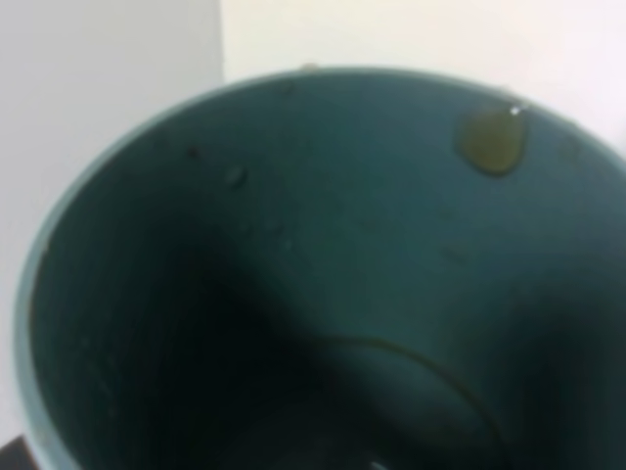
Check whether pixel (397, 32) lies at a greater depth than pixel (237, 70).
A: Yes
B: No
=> B
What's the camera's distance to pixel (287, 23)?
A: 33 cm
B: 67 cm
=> A
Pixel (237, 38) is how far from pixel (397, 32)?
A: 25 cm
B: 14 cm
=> B
